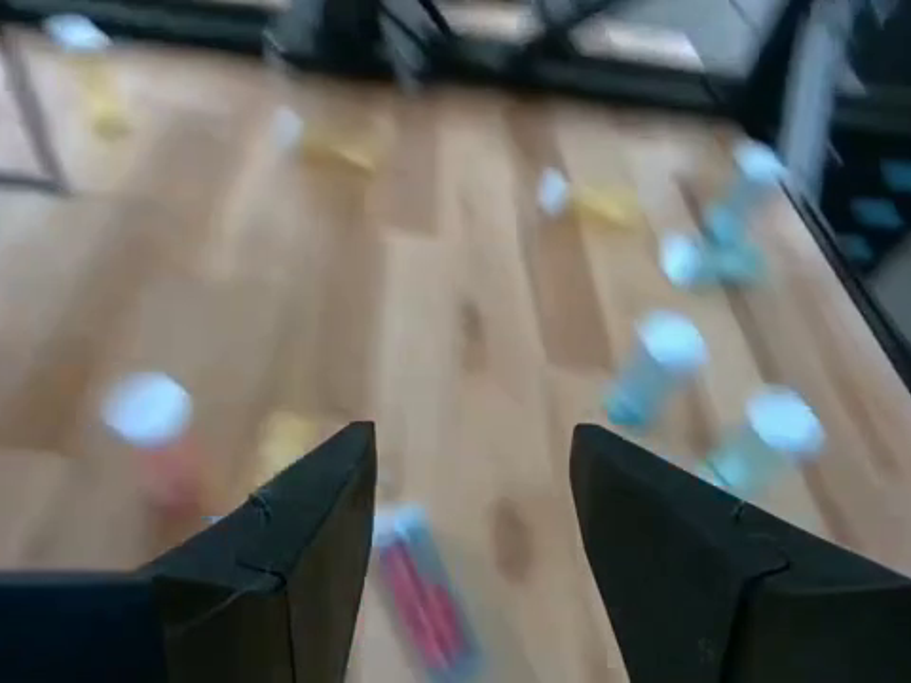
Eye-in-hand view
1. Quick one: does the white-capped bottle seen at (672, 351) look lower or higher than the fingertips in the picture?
higher
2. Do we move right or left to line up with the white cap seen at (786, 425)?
right
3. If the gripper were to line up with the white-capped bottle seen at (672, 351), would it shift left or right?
right
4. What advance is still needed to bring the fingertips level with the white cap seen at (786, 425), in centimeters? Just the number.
12.7
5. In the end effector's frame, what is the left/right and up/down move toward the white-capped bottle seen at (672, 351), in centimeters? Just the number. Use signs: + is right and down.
[9.6, 3.9]
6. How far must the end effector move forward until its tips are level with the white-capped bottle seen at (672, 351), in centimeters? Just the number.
15.6
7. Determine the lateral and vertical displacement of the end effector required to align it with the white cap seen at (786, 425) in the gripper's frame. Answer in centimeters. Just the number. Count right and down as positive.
[13.5, 6.0]
